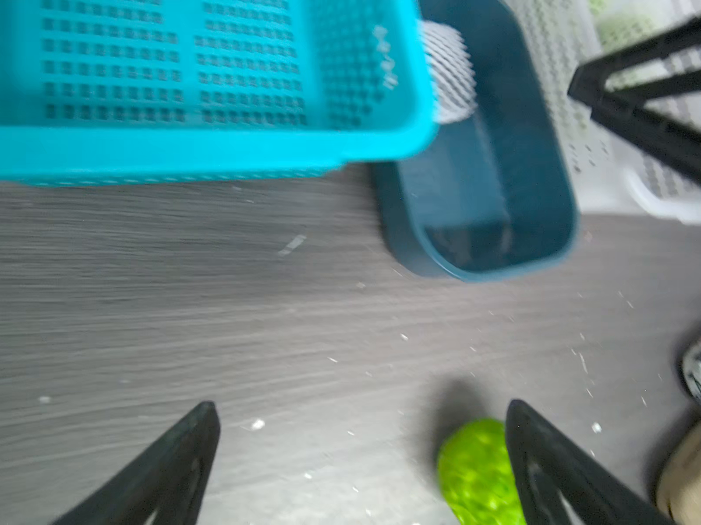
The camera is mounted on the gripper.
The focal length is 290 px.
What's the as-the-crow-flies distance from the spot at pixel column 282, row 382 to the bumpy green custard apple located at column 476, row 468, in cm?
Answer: 13.7 cm.
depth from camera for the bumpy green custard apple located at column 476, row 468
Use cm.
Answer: 19.1 cm.
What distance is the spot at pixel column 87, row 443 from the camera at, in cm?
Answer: 16.8 cm.
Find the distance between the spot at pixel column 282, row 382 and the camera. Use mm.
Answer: 206 mm.
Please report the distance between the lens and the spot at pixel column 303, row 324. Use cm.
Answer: 21.7 cm.
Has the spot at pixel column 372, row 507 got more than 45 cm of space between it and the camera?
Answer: No.
